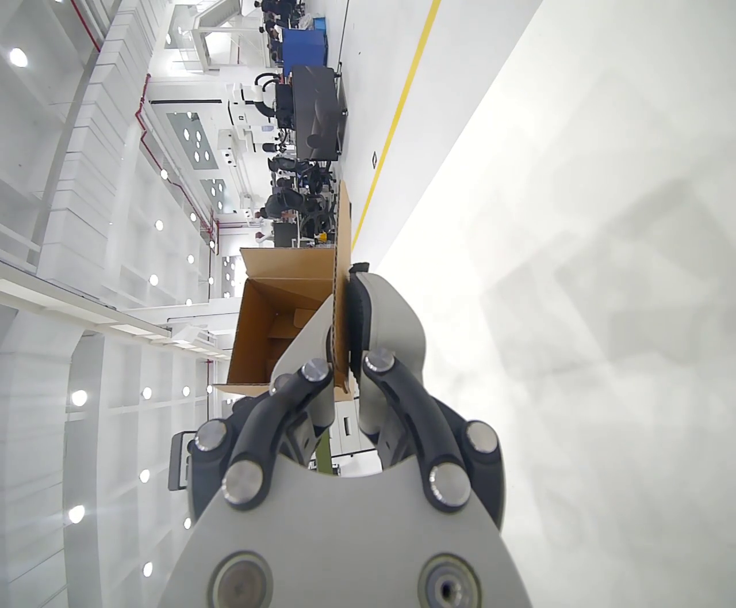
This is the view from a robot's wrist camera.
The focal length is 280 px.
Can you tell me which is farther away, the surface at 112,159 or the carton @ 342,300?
The surface at 112,159.
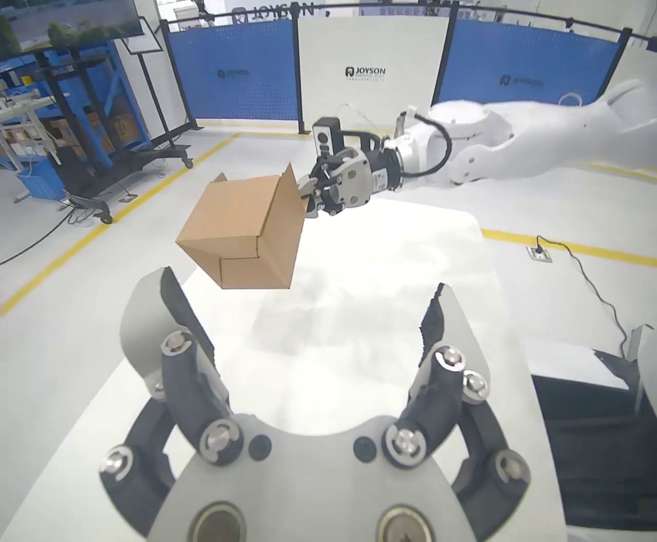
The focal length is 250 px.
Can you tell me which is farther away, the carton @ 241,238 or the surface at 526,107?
The surface at 526,107.
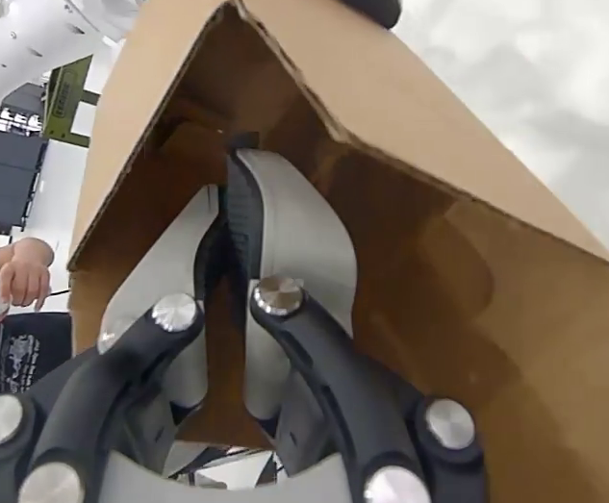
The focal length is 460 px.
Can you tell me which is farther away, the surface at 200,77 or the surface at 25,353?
The surface at 25,353.
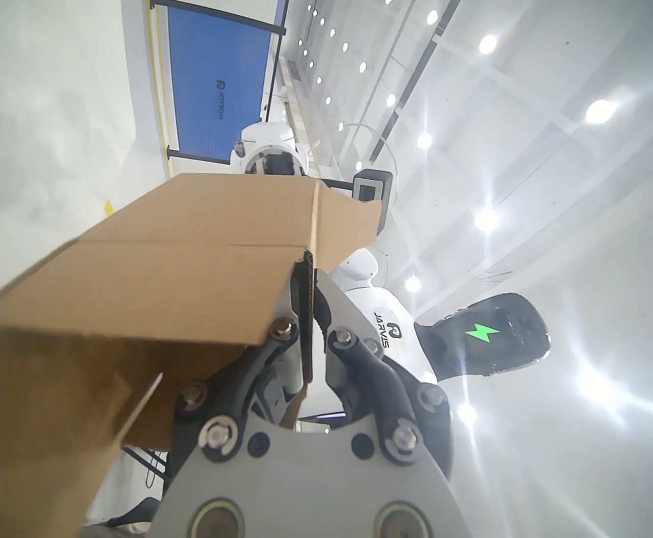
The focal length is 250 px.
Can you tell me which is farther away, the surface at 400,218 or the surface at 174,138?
The surface at 400,218.
